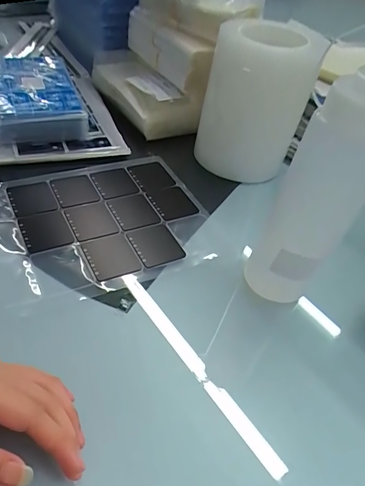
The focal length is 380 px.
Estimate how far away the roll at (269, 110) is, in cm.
50.0
